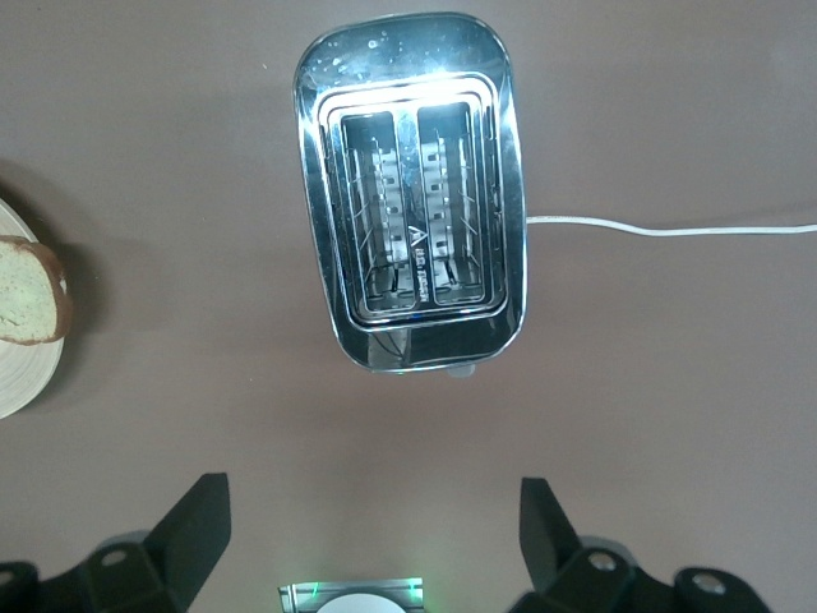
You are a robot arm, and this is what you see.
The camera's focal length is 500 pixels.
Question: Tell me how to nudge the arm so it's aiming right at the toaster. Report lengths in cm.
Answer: right: 1.1, up: 11.9

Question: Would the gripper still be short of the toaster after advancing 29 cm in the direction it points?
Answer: nope

